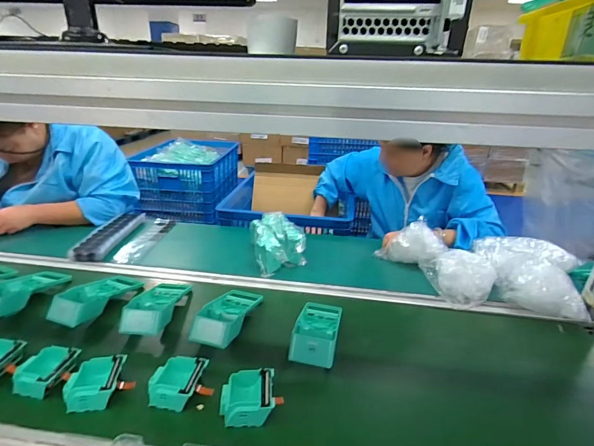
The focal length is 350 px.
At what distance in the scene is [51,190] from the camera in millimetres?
1129

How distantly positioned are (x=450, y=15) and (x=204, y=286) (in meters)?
0.79

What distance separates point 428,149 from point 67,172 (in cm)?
117.8

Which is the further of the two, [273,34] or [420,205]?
[420,205]

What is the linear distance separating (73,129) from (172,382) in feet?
3.34

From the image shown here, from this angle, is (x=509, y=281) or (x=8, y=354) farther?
(x=509, y=281)

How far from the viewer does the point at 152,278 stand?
931 millimetres

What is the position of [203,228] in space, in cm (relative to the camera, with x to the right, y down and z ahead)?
(-33.1, 1.8, 123.4)

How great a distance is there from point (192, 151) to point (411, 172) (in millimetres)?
1651

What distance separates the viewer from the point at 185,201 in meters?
1.99

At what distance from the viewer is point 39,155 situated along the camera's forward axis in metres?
1.23

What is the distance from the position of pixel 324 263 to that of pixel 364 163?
0.56 meters

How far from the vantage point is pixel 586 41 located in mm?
413

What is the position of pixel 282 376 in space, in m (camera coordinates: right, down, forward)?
(-0.026, 0.275, 0.623)

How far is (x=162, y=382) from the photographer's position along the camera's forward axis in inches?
21.67

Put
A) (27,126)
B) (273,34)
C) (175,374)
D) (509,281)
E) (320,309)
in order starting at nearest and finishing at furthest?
(273,34) < (175,374) < (320,309) < (509,281) < (27,126)

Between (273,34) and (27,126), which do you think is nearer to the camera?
(273,34)

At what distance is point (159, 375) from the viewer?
22.23 inches

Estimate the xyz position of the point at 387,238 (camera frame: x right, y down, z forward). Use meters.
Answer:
(0.275, 0.046, 1.064)

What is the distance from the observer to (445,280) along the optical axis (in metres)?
0.86

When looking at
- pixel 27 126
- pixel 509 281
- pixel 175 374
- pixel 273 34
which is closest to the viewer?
pixel 273 34

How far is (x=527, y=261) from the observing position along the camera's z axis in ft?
2.76

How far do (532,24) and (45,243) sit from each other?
138.1 centimetres
